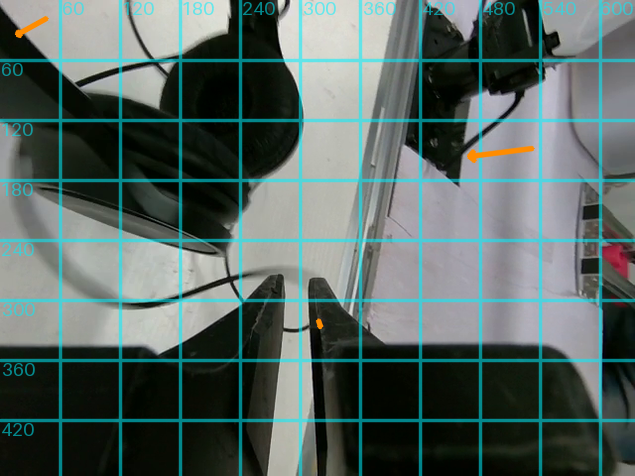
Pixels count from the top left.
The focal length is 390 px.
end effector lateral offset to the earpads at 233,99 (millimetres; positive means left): 31
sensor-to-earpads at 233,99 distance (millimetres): 181
